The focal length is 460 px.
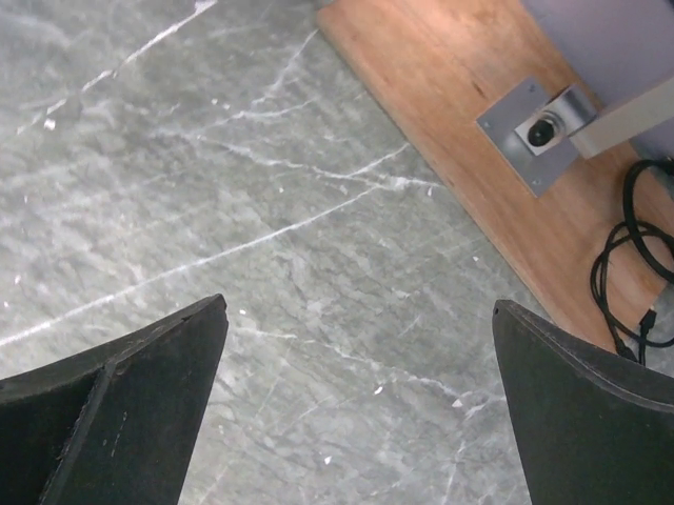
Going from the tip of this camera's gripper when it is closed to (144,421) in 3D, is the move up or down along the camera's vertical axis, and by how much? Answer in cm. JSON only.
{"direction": "down", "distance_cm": 1.8}

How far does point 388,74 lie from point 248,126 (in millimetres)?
142

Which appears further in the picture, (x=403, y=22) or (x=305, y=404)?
(x=403, y=22)

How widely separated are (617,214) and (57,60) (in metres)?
0.540

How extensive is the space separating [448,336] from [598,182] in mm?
243

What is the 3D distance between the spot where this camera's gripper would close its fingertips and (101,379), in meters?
0.080

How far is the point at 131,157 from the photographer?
372 mm

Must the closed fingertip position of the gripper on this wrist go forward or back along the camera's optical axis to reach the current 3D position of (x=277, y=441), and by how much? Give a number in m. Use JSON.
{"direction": "forward", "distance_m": 0.207}

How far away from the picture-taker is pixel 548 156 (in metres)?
0.453

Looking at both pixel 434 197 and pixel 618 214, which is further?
pixel 618 214

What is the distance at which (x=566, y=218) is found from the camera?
0.448 metres

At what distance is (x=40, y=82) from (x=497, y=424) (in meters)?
0.471

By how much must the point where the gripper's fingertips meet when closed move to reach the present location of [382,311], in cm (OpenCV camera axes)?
(3.4, 3.4, 24.7)

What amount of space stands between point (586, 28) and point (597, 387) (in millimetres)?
522

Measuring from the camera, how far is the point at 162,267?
36.1cm

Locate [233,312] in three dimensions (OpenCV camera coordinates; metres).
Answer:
(-0.081, 0.047, 0.367)

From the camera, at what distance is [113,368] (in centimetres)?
9.1

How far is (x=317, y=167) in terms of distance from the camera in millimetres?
408

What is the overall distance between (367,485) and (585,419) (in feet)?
1.069

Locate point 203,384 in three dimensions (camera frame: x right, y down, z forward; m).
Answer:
(-0.038, 0.038, 0.135)

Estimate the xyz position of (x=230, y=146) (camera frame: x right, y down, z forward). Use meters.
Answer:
(-0.089, -0.089, 0.392)

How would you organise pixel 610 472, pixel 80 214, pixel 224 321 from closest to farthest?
pixel 610 472 < pixel 224 321 < pixel 80 214

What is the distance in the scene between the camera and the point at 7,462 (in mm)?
66

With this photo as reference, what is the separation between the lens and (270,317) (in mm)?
373

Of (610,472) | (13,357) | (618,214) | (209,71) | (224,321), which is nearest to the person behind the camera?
(610,472)

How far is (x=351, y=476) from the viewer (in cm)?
36.4

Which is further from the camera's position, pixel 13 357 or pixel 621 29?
pixel 621 29
